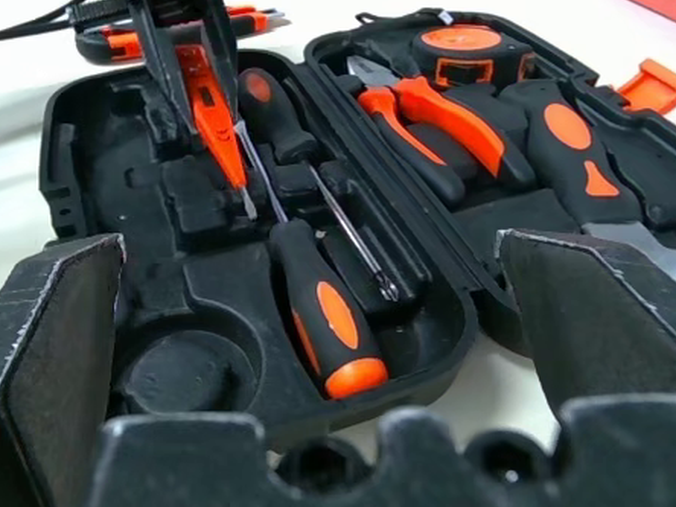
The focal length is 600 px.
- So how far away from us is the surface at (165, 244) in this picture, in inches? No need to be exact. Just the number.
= 10
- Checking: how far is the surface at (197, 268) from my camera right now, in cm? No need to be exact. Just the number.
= 23
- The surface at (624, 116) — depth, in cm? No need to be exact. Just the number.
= 31
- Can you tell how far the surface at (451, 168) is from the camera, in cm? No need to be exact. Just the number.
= 27
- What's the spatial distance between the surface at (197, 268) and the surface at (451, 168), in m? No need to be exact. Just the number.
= 0.12
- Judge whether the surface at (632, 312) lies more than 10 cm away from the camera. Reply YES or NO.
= NO
